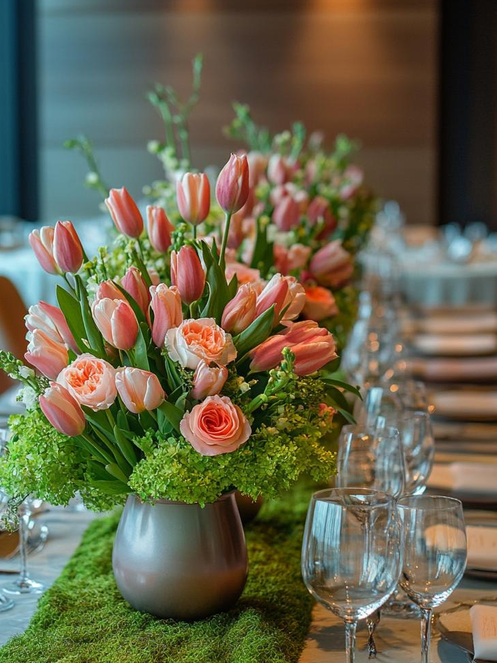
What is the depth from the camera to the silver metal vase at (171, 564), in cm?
127.0
